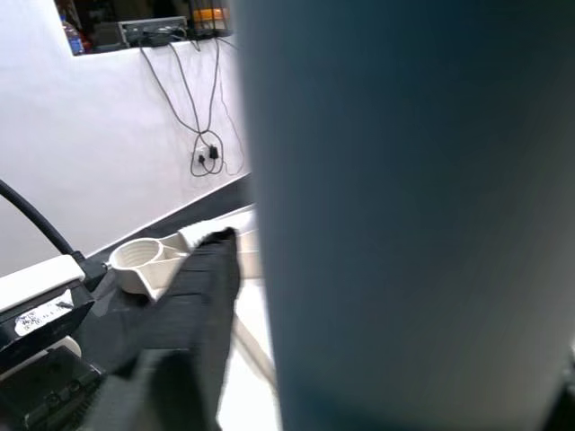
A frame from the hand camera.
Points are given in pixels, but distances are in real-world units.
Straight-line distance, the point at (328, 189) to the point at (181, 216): fifty-two centimetres.
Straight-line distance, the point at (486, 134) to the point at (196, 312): six centimetres.
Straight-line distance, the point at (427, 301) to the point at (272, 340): three centimetres.
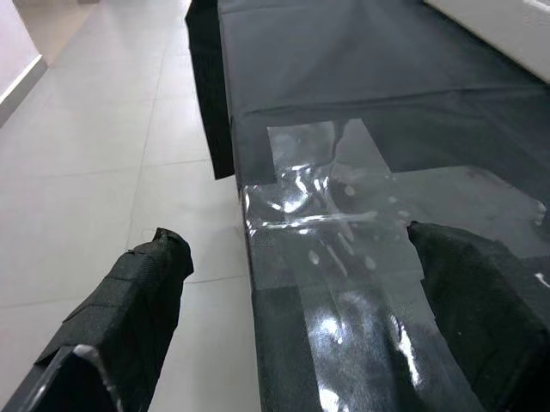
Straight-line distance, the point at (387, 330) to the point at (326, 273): three centimetres.
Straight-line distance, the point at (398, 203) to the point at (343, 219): three centimetres.
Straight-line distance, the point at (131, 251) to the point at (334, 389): eight centimetres.
